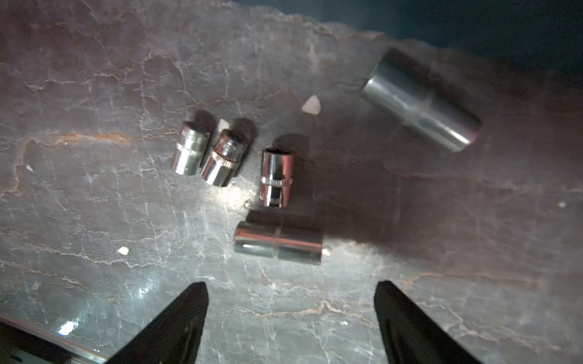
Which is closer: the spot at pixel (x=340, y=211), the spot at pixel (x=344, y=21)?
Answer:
the spot at pixel (x=344, y=21)
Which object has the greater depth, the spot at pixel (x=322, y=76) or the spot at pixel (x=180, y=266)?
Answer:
the spot at pixel (x=180, y=266)
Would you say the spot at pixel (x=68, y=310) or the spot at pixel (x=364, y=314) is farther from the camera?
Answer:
the spot at pixel (x=68, y=310)
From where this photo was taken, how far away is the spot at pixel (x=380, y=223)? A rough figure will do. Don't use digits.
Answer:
one hundred twelve millimetres
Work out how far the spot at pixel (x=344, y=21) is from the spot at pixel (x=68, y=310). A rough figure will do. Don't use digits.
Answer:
two hundred eighty-three millimetres
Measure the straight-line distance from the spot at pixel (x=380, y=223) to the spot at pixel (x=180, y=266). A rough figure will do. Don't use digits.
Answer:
one hundred thirty-three millimetres
